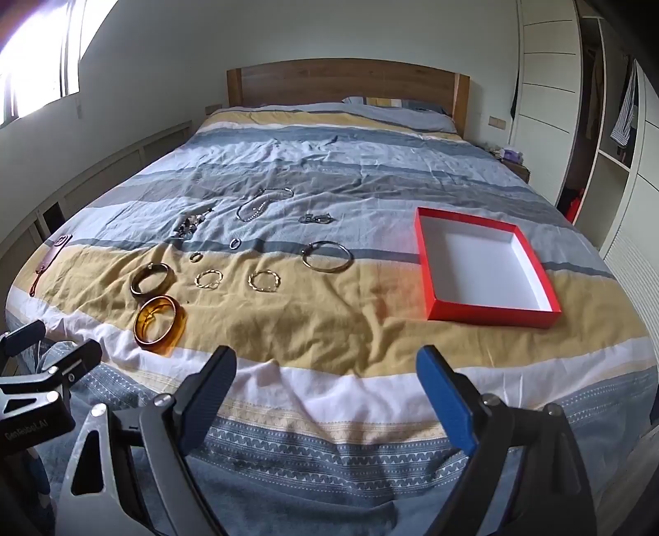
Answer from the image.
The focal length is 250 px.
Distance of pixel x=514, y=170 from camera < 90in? yes
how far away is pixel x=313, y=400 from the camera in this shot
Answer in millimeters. 210mm
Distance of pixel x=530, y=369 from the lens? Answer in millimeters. 198mm
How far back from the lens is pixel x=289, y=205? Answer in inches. 18.4in
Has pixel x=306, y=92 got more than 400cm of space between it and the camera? no
